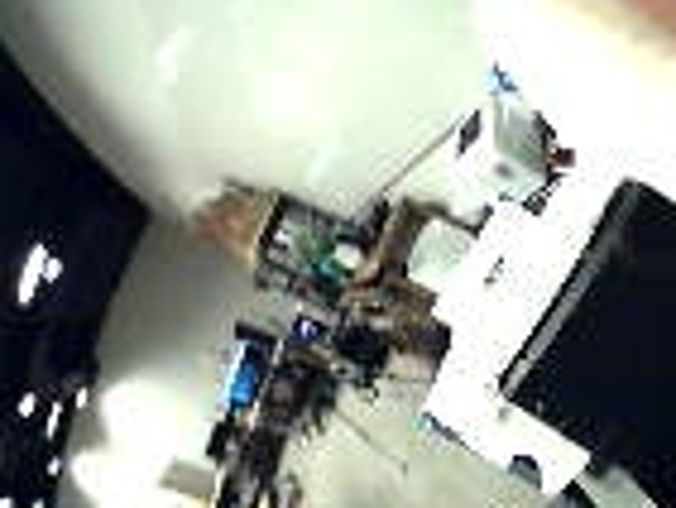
- So how far away from us is the spot at (222,318) in this picture (m)? Number only.
= 6.41
- Estimate the distance between the camera and the spot at (275,194). I need it in m. Number only.
= 2.74
- Give an estimate of the distance between the spot at (266,165) and the spot at (222,318). I need it in m. Number only.
= 4.74
